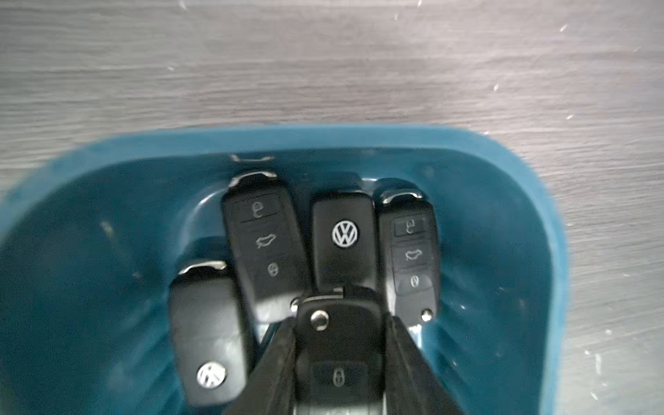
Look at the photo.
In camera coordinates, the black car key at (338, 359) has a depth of 0.077 meters.
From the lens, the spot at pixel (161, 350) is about 0.108 meters away.
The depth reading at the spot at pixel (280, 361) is 0.070 meters.
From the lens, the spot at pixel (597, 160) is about 0.147 meters away.
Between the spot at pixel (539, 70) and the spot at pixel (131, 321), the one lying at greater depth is the spot at pixel (539, 70).
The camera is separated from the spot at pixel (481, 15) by 0.123 meters.
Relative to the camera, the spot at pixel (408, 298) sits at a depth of 0.113 meters.
